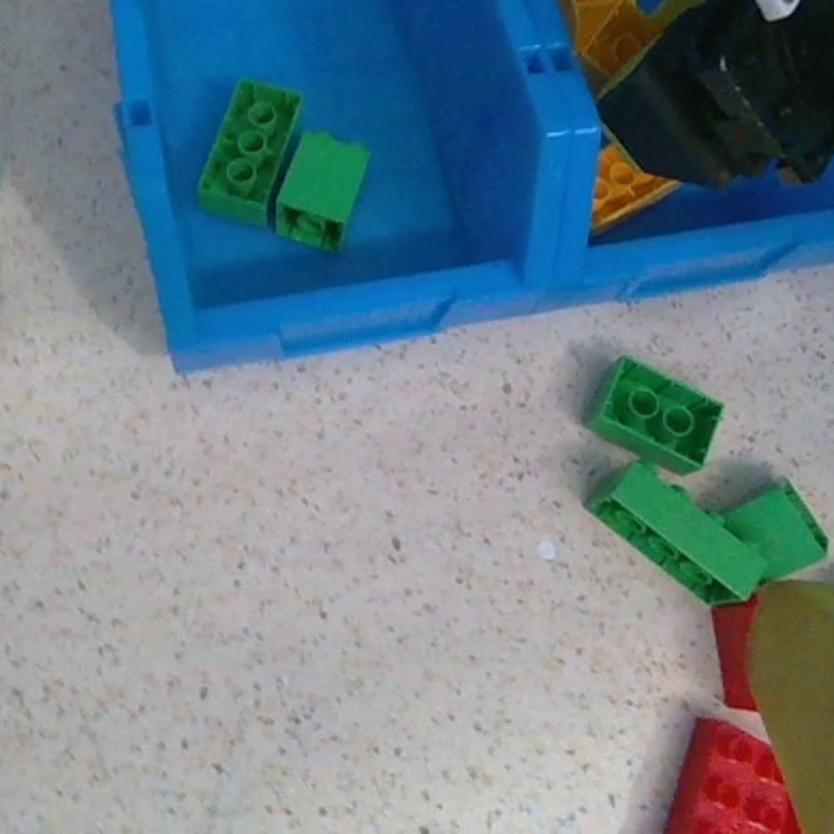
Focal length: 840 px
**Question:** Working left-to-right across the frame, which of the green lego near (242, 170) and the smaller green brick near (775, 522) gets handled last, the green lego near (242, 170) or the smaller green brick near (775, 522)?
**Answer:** the smaller green brick

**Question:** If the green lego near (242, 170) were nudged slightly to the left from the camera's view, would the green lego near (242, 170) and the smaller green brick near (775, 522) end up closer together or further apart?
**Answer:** further apart

